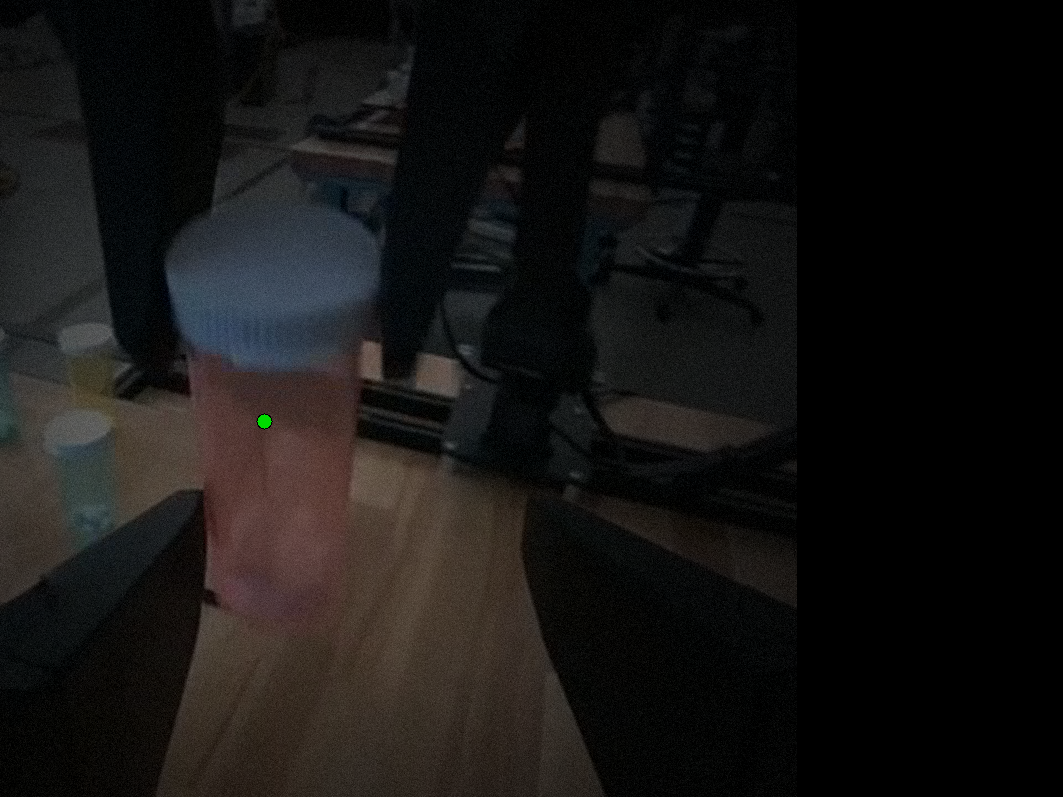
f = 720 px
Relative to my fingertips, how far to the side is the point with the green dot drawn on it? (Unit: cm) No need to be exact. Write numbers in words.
Left: two centimetres
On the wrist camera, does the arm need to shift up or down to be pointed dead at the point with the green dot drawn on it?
Up
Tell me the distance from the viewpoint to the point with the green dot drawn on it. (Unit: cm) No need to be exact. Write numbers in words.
Eleven centimetres
